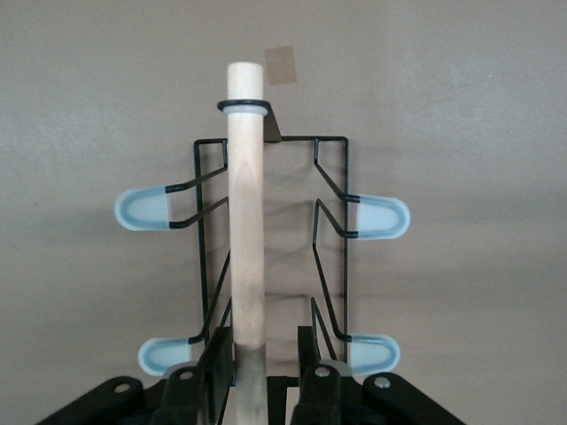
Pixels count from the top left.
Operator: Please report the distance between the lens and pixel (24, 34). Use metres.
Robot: 0.289 m
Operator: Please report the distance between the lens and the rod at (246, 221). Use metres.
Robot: 0.127 m
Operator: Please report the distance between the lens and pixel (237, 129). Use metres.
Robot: 0.121 m
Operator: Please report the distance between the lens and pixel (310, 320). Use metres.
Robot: 0.320 m
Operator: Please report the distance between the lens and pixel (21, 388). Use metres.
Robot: 0.337 m
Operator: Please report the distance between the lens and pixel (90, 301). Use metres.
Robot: 0.323 m
